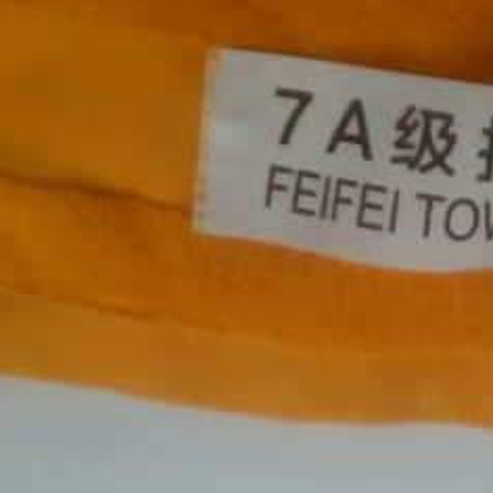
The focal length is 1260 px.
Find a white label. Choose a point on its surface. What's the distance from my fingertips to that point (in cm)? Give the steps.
Where the fingertips would meet: pixel (362, 443), depth ≈ 12.4 cm
White label: pixel (372, 168), depth ≈ 19.9 cm
Forward = object depth - fingertip depth = 19.9 - 12.4 = 7.5 cm
Right of the fingertips ≈ 0.4 cm
Down from the fingertips ≈ -2.5 cm
Distance = √(forward² + right² + down²) = √(7.5² + 0.4² + (-2.5)²) = 7.9 cm
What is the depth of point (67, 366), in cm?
22.1
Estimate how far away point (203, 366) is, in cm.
21.7
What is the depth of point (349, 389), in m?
0.216
